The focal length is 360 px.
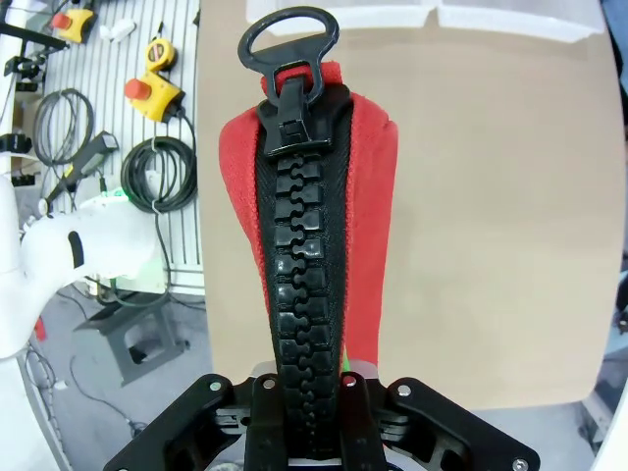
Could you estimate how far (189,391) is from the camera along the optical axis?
0.108 meters

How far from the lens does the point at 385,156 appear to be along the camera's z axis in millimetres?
136

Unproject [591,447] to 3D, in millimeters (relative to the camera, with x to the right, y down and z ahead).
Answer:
(1374, 1016, 1156)

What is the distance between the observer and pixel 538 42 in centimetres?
34.2

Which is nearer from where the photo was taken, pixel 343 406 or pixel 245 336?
pixel 343 406

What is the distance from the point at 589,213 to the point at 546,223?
0.227 ft

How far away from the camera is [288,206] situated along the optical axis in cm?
9.5

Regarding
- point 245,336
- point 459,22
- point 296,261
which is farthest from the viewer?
point 245,336

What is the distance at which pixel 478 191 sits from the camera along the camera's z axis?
0.396 m

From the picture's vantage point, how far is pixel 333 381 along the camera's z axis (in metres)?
0.095

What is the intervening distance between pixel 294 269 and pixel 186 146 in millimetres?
595

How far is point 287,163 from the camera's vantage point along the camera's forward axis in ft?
0.322

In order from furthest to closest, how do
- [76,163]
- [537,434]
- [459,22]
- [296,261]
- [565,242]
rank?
1. [537,434]
2. [76,163]
3. [565,242]
4. [459,22]
5. [296,261]

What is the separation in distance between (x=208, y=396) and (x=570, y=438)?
6.163 ft

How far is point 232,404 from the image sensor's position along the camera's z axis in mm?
108

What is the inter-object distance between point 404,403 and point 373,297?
0.060 meters

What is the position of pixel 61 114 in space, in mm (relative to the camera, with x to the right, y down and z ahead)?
(-620, -316, 678)

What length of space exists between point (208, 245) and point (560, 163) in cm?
48.4

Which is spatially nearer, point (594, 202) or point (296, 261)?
point (296, 261)

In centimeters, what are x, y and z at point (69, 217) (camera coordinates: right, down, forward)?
(-39.8, -4.2, 48.3)

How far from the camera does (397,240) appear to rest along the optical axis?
42.8 cm

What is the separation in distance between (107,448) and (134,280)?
7.291 ft

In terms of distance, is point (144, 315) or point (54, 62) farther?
point (144, 315)
